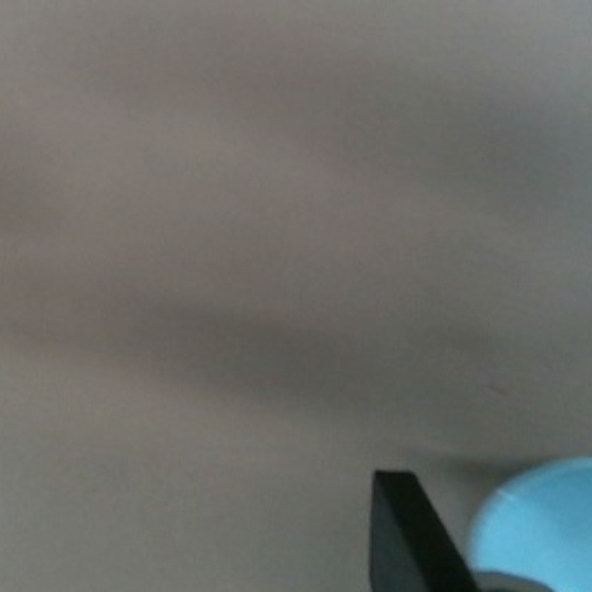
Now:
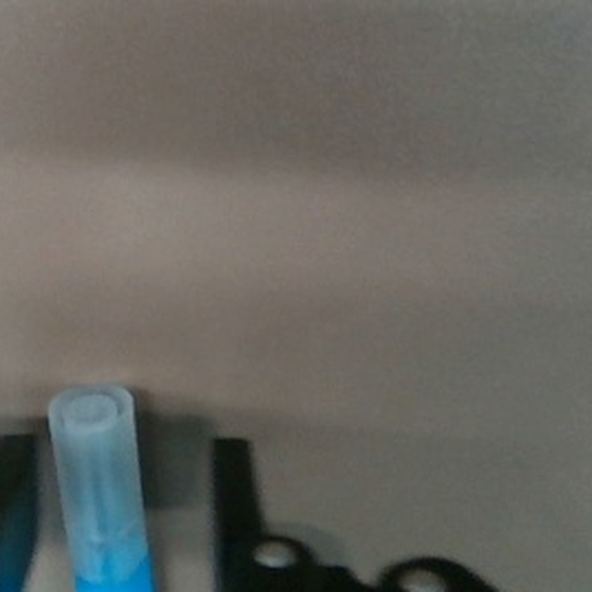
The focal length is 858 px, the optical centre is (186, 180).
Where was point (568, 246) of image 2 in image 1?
[72, 272]
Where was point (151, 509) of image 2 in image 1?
out of view
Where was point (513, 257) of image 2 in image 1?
[43, 272]
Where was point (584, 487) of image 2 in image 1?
[79, 403]
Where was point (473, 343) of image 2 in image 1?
[21, 312]
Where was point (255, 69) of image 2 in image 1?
out of view
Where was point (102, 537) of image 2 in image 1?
out of view
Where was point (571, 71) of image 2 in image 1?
[74, 185]
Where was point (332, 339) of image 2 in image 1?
out of view
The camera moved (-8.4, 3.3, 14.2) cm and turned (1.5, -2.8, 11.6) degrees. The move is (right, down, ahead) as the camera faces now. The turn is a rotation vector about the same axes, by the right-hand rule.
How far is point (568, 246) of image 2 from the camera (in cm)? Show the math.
Match in image 1: (72, 272)
Lens distortion: small
Corrected for the turn = (72, 272) rotated by (-1.5, 2.8, -11.6) degrees = (137, 311)
Disparity in x = 137 - 568 = -431 px
Pixels from centre = 137 - 186 = -49 px
Depth = (focal length * move right - pixels from centre * move ahead) / disparity = (858 * (-8.4) - (-49) * 14.2) / (-431) = (-7207.2 - (-695.8)) / (-431) = -6511.4 / (-431) = 15.1 cm
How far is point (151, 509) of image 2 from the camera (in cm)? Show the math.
Match in image 1: out of view, so can't triangulate
Estimated depth: about 17.0 cm
